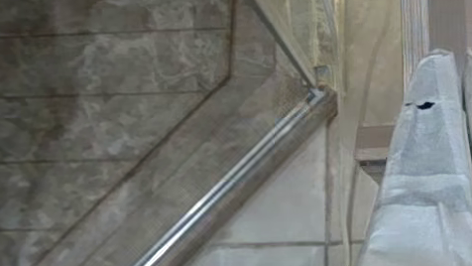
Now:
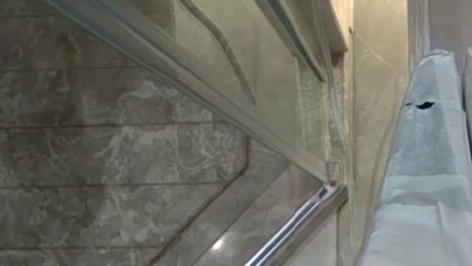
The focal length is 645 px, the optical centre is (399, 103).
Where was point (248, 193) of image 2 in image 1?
[231, 103]
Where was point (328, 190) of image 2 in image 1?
[316, 95]
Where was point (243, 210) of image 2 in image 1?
[224, 119]
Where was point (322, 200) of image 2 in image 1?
[310, 107]
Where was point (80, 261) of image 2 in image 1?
[49, 175]
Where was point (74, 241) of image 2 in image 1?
[43, 154]
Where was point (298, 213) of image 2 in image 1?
[284, 121]
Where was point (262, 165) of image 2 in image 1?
[246, 75]
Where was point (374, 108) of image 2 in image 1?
[367, 17]
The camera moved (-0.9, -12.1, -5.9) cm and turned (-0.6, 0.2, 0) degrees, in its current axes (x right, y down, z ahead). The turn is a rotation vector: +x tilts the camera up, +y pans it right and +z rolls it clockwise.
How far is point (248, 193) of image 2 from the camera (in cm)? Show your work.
Match in image 1: (231, 103)
Lens distortion: small
Without the rotation = (231, 103) rotated by (0.6, -0.2, 0) degrees = (229, 96)
Shift in y = 96 - 193 = -97 px
Pixels from centre = 96 - 103 = -7 px
Depth = (focal length * move down - pixels from centre * move ahead) / shift = (645 * (-12.1) - (-7) * (-5.9)) / (-97) = (-7804.5 - 41.3) / (-97) = -7845.8 / (-97) = 80.9 cm
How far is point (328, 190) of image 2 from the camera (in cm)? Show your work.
Match in image 1: (316, 95)
Lens distortion: small
Without the rotation = (316, 95) rotated by (0.6, -0.2, 0) degrees = (314, 88)
Shift in y = 88 - 190 = -102 px
Pixels from centre = 88 - 103 = -15 px
Depth = (focal length * move down - pixels from centre * move ahead) / shift = (645 * (-12.1) - (-15) * (-5.9)) / (-102) = (-7804.5 - 88.5) / (-102) = -7893 / (-102) = 77.4 cm
